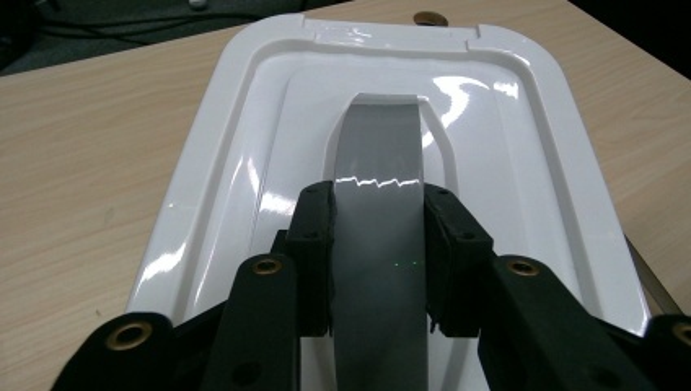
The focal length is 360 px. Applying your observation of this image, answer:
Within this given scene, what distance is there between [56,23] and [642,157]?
191.8 cm

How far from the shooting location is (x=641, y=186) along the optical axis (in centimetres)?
35.7

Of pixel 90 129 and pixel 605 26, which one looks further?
pixel 605 26

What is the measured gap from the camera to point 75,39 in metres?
1.369

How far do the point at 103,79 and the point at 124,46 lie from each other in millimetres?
1248

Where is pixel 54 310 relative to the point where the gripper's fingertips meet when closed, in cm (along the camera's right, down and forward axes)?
(-21.6, 7.4, 13.5)

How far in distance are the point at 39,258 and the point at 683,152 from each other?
0.628 metres

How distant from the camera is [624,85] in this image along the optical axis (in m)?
0.447

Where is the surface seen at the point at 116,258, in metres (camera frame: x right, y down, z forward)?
(-0.178, 0.049, 0.273)

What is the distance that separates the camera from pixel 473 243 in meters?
0.074

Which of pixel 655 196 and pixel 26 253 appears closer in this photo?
pixel 26 253

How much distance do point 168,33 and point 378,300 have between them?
5.515 feet

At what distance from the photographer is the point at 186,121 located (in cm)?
35.6

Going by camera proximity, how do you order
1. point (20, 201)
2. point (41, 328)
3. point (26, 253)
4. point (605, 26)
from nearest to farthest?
point (41, 328) < point (26, 253) < point (20, 201) < point (605, 26)

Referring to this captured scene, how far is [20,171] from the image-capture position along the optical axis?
12.14 inches

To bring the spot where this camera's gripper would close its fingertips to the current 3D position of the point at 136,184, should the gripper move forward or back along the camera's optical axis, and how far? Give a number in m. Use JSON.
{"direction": "forward", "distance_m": 0.197}

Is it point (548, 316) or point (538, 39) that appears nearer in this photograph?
point (548, 316)

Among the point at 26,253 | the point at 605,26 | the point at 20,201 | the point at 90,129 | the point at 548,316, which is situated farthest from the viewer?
the point at 605,26

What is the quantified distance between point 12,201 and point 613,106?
24.59 inches

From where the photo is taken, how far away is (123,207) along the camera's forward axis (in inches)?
11.70

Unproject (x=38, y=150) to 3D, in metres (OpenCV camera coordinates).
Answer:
(-0.282, -0.041, 0.322)

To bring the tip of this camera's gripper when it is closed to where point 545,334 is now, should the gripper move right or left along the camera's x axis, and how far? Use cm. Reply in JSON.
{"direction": "right", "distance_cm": 2.0}

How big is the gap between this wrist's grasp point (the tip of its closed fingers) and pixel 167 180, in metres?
0.264

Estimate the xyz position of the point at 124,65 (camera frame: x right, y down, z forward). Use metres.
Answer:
(-0.247, -0.145, 0.393)

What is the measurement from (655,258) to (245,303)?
0.389 meters

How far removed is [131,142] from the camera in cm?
33.6

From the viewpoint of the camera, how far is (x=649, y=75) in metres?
0.463
